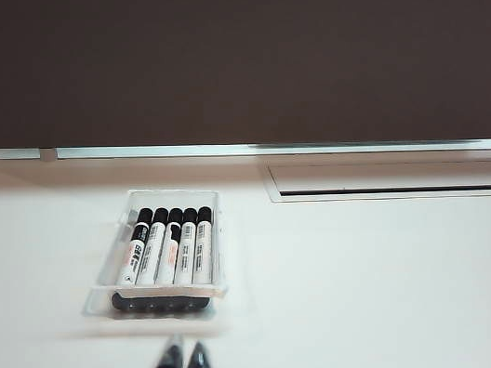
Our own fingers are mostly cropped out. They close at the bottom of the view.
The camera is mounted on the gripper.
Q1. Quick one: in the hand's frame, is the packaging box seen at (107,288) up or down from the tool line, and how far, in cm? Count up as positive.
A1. -14.0

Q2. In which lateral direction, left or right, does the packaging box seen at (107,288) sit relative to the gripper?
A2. left

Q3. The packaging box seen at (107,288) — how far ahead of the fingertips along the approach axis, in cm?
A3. 17.9

